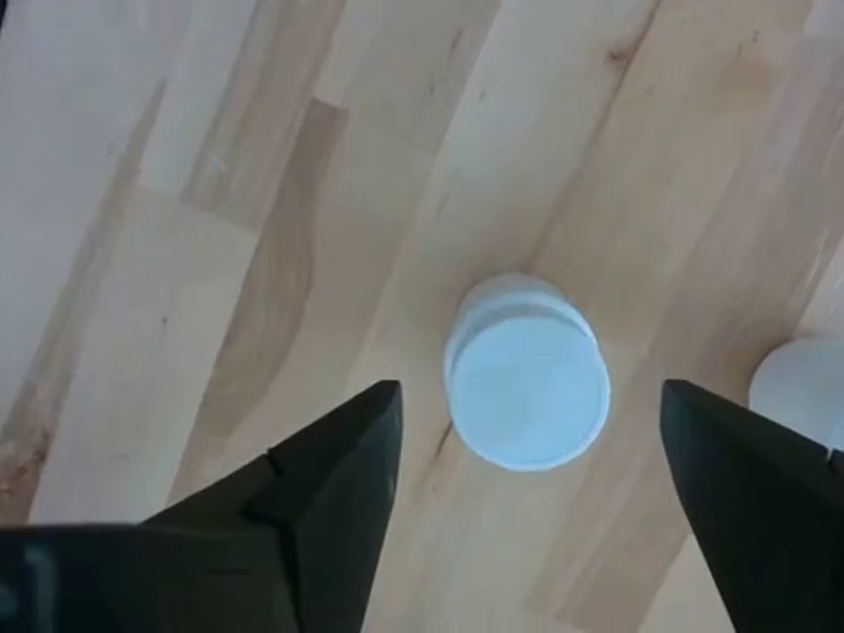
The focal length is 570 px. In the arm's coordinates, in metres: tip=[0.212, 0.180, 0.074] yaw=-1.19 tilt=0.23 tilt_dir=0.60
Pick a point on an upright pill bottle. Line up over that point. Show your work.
Upright pill bottle: at (526, 371)
Going straight down, the gripper lands at: (543, 392)
Offset right in the image ≈ -0.004 m
Offset up in the image ≈ 0.005 m
Image right, in the arm's axes = (cos(yaw), sin(yaw)) = (cos(-1.19), sin(-1.19)) = (0.372, -0.928)
Image up, in the arm's axes = (-sin(yaw), cos(yaw)) = (0.928, 0.372)
Move = offset right · image right + offset up · image up = -0.004 · (0.372, -0.928) + 0.005 · (0.928, 0.372) = (0.003, 0.006) m
Target = tip + move = (0.212, 0.180) + (0.003, 0.006) = (0.215, 0.186) m
Distance to move = √(0.003² + 0.006²) = 0.007 m
Lined up to begin with (within 0.02 m)? 0.007 < 0.02, so yes
